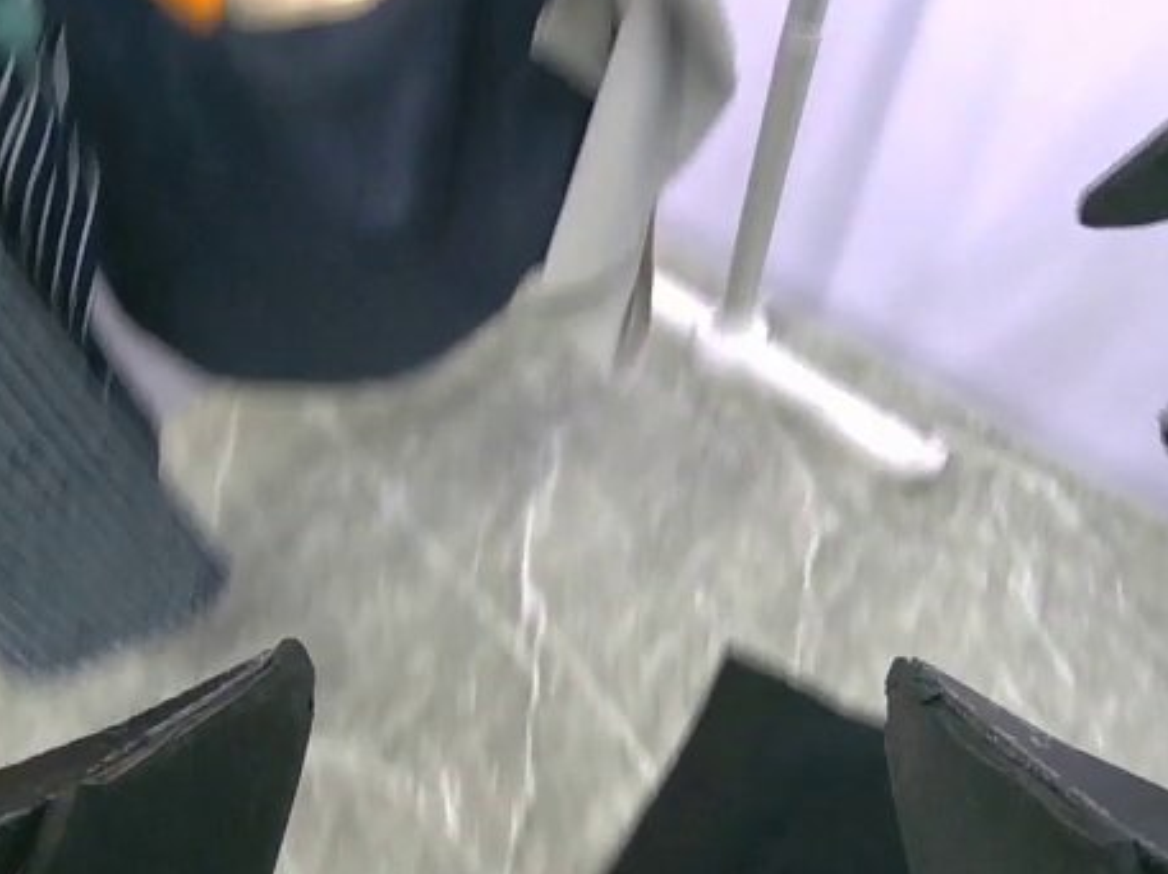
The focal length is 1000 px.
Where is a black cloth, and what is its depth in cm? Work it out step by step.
Position in the image: (328, 195)
Edges: (313, 23), (332, 380)
Span in pixels = sqrt((332 - 313)^2 + (380 - 23)^2) = 358 px
Physical span: about 15.4 cm
Depth = focal length * physical span / span in pixels = 1000 * 15.4 / 358 = 43.0 cm
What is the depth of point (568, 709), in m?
0.561
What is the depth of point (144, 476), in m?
0.357
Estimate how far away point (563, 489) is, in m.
0.664
